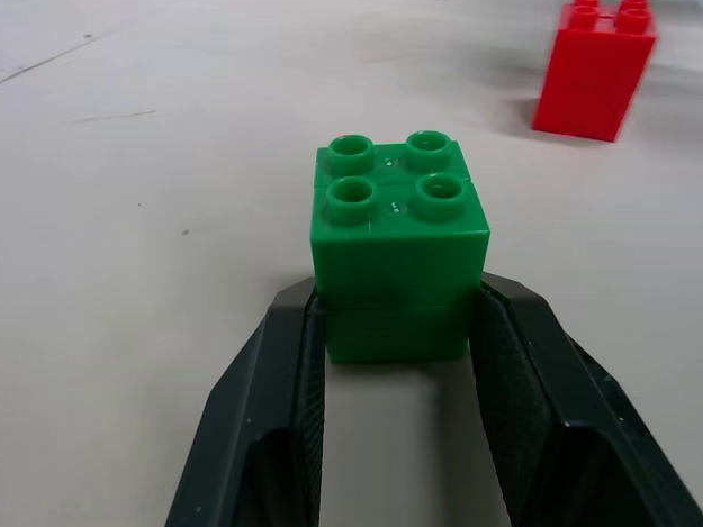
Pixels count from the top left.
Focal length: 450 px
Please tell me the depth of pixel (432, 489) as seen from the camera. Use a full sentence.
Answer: Relative to the camera, pixel (432, 489) sits at a depth of 3.2 in.
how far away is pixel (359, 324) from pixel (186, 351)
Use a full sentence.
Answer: Measured point to point, pixel (186, 351) and pixel (359, 324) are 1.7 in apart.
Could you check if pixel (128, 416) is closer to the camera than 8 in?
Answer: Yes.
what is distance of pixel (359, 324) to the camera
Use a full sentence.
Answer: The camera depth at pixel (359, 324) is 3.8 in.
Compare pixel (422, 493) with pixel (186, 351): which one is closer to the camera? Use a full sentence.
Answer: Of pixel (422, 493) and pixel (186, 351), the one in front from the camera's view is pixel (422, 493).
